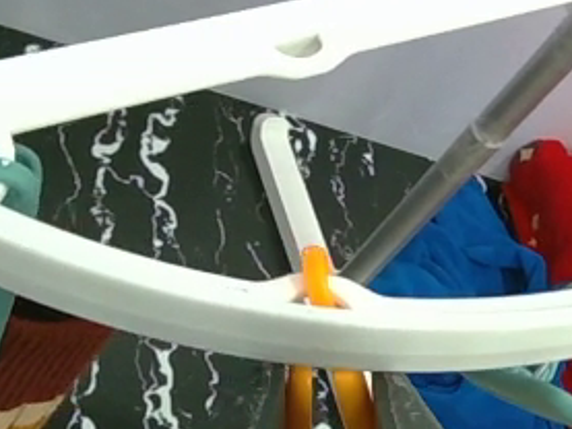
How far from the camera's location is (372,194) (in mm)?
789

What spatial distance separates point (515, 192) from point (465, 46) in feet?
0.669

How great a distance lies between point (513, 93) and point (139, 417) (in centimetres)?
33.6

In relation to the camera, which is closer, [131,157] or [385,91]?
[131,157]

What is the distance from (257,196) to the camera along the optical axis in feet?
2.376

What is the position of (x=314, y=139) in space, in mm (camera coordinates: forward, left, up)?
(793, -29, 72)

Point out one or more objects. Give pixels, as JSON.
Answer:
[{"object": "white hanger", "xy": [366, 15]}]

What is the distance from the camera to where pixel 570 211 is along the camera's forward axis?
0.765 metres

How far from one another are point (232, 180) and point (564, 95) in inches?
13.10

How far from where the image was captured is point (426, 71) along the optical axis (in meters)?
0.745

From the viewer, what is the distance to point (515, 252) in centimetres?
78.1

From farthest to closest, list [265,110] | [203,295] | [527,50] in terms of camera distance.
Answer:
[265,110], [527,50], [203,295]

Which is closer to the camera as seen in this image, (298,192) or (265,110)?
(298,192)

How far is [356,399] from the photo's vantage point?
0.433 feet

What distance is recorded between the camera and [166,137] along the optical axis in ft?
2.345

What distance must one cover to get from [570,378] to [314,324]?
0.686 metres

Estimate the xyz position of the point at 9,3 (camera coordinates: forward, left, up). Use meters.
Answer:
(0.683, 0.223, 0.170)

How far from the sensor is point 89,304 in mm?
124
